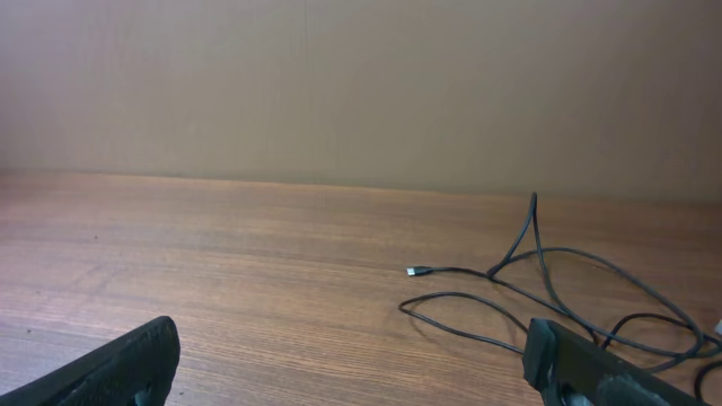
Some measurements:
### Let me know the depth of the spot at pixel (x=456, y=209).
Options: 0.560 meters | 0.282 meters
0.560 meters

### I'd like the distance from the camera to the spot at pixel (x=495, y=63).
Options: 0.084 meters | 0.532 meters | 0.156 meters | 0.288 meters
0.532 meters

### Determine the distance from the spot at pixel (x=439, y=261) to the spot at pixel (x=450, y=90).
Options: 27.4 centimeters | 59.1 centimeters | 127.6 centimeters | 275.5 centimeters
27.4 centimeters

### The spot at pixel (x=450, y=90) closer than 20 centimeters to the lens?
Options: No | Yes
No

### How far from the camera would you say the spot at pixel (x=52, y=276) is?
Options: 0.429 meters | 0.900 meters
0.429 meters

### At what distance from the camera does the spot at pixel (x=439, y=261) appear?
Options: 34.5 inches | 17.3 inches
17.3 inches

